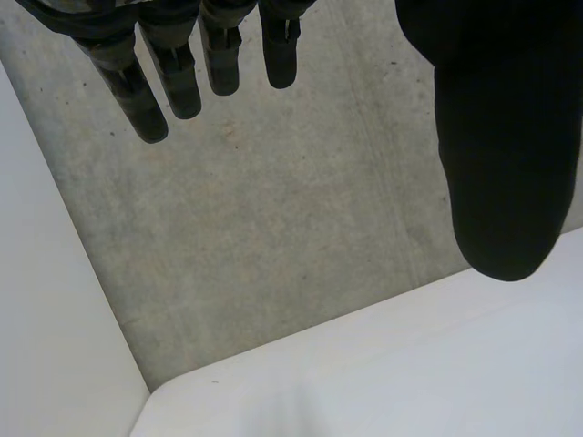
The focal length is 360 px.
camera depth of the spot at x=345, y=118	0.66 metres
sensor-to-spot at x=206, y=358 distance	0.70 metres
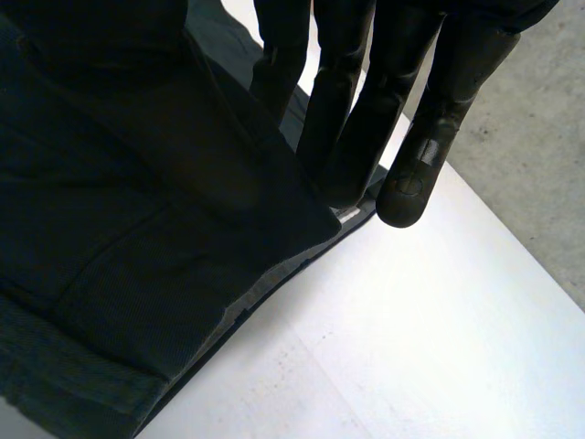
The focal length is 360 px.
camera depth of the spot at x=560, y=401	0.36 metres
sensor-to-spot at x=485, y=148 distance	0.61 metres
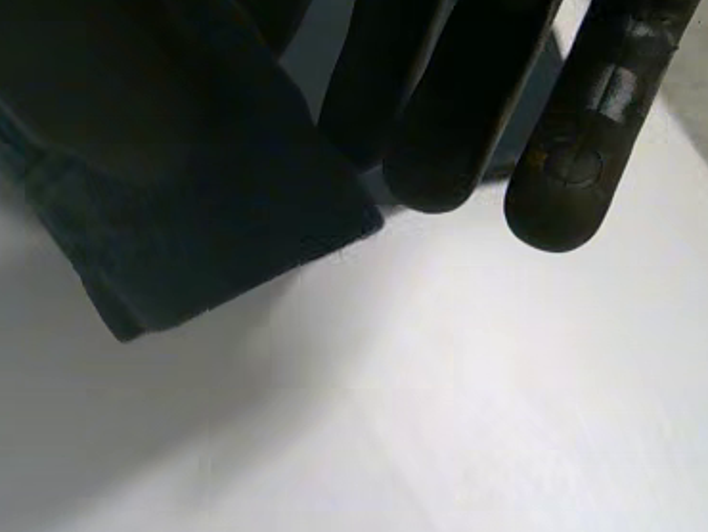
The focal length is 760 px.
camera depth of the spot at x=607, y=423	0.34 metres
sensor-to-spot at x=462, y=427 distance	0.27 metres
